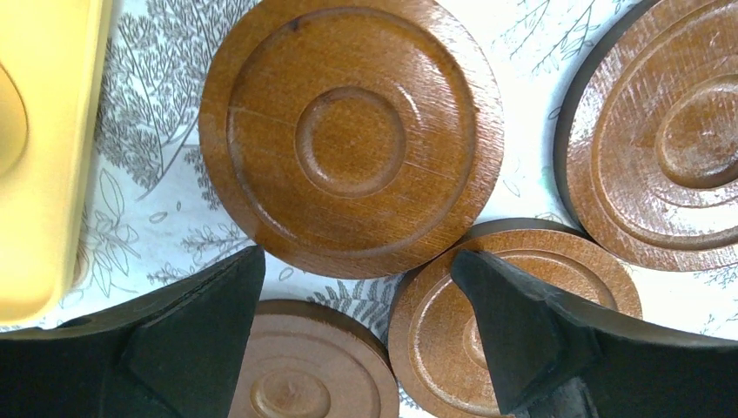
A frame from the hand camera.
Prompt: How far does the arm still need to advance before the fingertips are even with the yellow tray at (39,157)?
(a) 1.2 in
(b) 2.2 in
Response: (a)

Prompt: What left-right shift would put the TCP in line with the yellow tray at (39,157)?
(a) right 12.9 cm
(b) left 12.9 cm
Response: (b)

